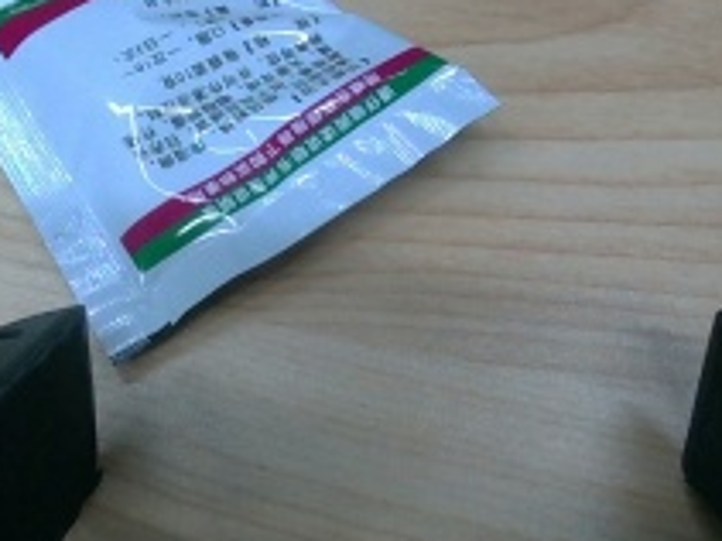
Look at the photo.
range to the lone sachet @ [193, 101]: 5 in
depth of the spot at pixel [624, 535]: 4 in
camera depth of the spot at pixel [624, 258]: 5 in
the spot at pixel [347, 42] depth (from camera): 5 in
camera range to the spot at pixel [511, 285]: 5 in
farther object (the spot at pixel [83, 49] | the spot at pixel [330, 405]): the spot at pixel [83, 49]
